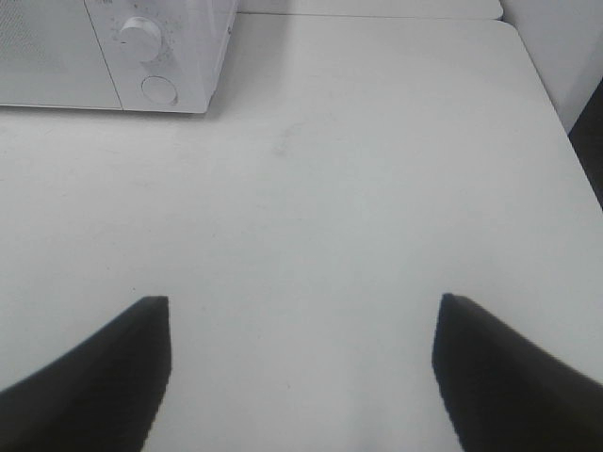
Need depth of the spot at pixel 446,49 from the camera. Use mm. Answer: I'd estimate 634 millimeters.
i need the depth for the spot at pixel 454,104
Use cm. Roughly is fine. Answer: Depth: 56 centimeters.
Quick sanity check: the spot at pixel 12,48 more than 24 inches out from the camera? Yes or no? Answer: No
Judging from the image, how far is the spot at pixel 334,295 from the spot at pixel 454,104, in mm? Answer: That's roughly 300 millimeters.
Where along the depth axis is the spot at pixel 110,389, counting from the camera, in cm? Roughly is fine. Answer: Depth: 9 centimeters.
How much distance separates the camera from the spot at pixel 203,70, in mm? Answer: 491 millimeters or so.
